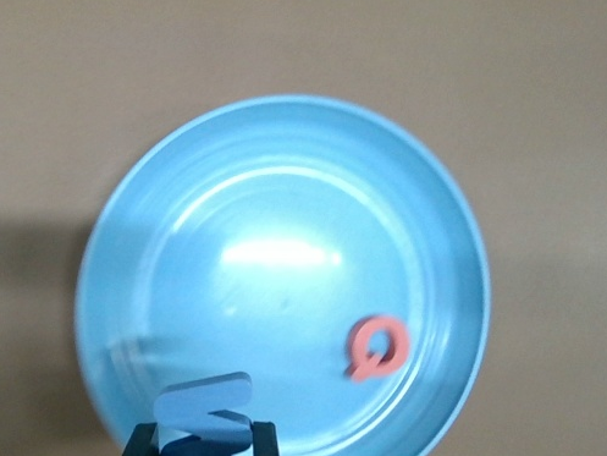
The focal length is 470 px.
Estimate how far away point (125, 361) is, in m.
0.218
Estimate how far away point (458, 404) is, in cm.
23.5
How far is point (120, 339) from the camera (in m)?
0.217
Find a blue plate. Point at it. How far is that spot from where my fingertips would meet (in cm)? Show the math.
Where the fingertips would meet: at (204, 446), depth: about 16.4 cm
Blue plate: at (283, 224), depth: about 23.6 cm
Ahead = object depth - fingertip depth = 23.6 - 16.4 = 7.2 cm
Right of the fingertips: about 3.5 cm
Down from the fingertips: about -8.5 cm
Straight-line distance = sqrt(ahead^2 + right^2 + down^2) = sqrt(7.2^2 + 3.5^2 + (-8.5)^2) = 11.7 cm
